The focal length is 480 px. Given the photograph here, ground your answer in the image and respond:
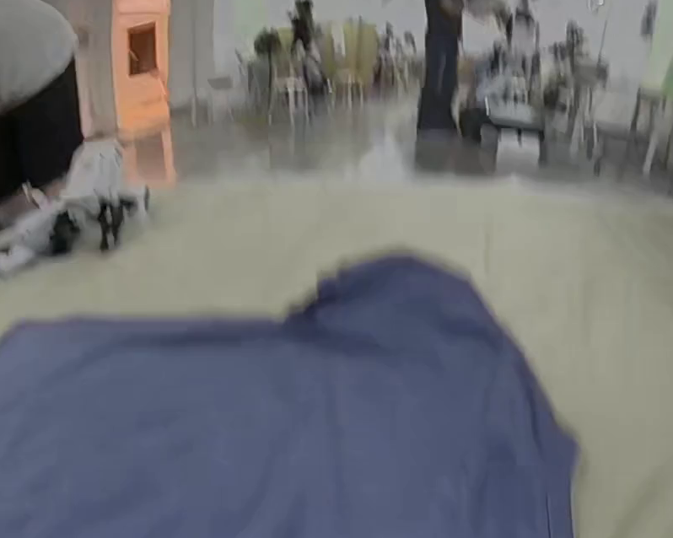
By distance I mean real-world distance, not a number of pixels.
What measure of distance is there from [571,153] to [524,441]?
3.718 meters

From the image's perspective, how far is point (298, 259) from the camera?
0.682m

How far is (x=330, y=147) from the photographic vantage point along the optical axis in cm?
404.0

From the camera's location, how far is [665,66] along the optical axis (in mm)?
2976

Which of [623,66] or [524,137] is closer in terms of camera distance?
[524,137]

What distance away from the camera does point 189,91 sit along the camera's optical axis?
262.14 inches

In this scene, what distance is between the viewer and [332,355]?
1.491 feet

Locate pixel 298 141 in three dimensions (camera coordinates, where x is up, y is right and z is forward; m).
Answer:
(1.139, -0.379, 4.341)

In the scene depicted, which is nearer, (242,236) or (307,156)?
(242,236)

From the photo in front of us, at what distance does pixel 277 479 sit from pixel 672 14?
14.125 feet

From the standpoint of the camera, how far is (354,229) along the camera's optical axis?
770mm

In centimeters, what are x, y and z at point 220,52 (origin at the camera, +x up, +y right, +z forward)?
(298.8, -175.6, 638.3)

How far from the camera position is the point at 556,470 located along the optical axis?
0.946 feet

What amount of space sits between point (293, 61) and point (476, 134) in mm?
3221

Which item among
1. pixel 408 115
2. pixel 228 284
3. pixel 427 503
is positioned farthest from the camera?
pixel 408 115

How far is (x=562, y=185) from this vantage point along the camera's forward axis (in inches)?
114.18

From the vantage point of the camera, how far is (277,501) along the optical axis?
307 millimetres

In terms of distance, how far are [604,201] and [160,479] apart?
3.076 ft

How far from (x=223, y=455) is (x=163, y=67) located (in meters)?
7.451

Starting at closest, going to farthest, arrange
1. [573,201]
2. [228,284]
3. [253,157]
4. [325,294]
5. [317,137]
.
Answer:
[325,294] → [228,284] → [573,201] → [253,157] → [317,137]

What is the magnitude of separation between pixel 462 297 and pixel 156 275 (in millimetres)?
441

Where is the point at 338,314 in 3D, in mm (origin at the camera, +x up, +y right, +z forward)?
(-44, 2, 484)
